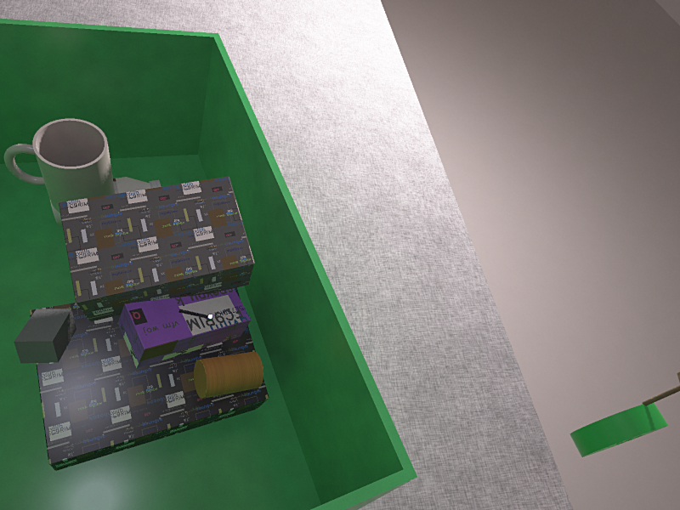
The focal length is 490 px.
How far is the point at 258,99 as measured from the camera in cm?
97.2

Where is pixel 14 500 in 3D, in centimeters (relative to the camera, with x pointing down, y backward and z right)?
(24.0, -48.4, -31.9)

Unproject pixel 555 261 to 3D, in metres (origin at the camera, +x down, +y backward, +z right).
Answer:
(0.025, -1.977, 0.862)

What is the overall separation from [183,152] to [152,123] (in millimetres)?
80

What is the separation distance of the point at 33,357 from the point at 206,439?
0.207 meters

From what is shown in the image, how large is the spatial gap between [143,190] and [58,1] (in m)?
0.723

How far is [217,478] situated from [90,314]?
0.233 meters

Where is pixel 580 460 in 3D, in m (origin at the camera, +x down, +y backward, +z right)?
(0.610, -1.469, 0.714)

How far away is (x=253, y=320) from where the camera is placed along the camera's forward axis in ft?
2.235

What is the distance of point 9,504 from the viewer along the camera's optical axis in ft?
1.578

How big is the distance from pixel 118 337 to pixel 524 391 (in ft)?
1.919

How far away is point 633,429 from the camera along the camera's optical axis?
371 millimetres

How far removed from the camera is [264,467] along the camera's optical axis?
1.887 ft

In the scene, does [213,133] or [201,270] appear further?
[213,133]

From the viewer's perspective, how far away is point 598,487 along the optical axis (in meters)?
1.435

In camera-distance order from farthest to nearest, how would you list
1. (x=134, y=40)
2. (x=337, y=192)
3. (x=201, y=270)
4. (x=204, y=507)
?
(x=337, y=192) > (x=134, y=40) > (x=204, y=507) > (x=201, y=270)

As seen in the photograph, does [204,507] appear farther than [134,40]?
No

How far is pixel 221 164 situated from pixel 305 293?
0.296 meters

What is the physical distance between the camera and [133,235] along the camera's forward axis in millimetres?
463

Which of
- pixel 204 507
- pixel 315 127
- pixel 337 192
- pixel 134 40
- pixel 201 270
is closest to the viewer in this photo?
pixel 201 270

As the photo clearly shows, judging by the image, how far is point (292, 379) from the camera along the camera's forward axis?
0.592 m

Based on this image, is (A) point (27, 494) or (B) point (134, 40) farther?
(B) point (134, 40)

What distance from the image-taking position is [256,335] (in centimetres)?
67.0
